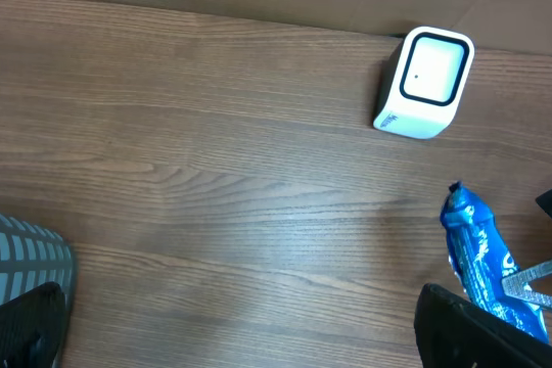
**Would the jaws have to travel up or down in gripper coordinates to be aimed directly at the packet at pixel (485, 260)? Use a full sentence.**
For pointing at the packet at pixel (485, 260), the required vertical shift in the gripper's own frame is down.

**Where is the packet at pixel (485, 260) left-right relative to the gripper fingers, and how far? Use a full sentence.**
The left/right displacement of the packet at pixel (485, 260) relative to the tool tip is 23.4 cm to the right.

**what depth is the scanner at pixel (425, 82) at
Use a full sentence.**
Measured from the camera, the scanner at pixel (425, 82) is 42.3 cm away.

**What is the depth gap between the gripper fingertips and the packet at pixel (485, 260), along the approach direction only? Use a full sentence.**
The fingertips would draw level with the packet at pixel (485, 260) after a forward move of 17.6 cm.

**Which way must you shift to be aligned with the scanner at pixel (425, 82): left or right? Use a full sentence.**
Compared with the jaws, the scanner at pixel (425, 82) is off to the right.

